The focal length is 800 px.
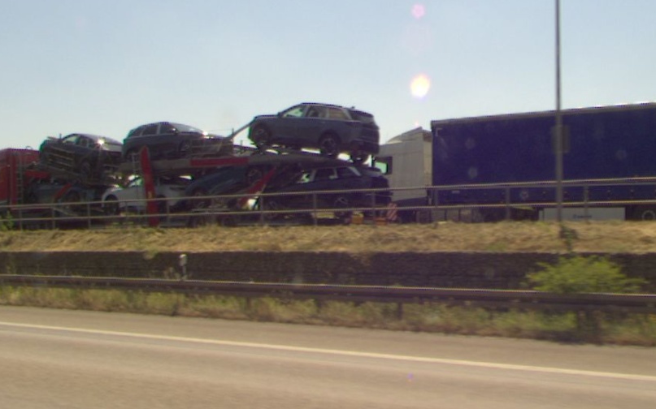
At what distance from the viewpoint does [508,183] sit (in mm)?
26924

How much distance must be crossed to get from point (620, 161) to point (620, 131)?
0.89 m

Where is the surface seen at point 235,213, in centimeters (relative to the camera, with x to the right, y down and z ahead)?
(-279, 27, 2476)

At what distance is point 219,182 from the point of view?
94.1ft

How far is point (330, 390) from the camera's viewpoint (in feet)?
28.2

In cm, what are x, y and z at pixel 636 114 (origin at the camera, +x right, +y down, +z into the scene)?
(967, -272, 2440)

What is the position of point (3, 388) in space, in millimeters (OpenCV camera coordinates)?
(-3500, 1934, 8994)

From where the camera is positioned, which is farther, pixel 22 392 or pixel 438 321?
pixel 438 321

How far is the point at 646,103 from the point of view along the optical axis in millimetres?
24186

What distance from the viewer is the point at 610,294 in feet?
42.7

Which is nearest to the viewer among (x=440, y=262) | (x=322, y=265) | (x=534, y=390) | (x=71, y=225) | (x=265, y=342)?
(x=534, y=390)

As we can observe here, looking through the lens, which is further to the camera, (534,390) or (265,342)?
(265,342)

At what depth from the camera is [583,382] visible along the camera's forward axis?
8.96 meters

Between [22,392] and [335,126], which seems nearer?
[22,392]

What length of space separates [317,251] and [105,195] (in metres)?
14.4

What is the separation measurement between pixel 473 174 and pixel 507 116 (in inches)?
88.2

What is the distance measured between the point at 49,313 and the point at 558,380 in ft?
44.3

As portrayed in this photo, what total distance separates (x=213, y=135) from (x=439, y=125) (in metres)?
8.12

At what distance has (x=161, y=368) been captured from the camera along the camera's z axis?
10465 mm

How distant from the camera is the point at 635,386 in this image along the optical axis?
8650 millimetres

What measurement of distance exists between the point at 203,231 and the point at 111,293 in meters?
3.83

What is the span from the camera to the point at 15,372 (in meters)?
10.2

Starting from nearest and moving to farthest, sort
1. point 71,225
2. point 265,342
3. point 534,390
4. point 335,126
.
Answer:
point 534,390 → point 265,342 → point 335,126 → point 71,225
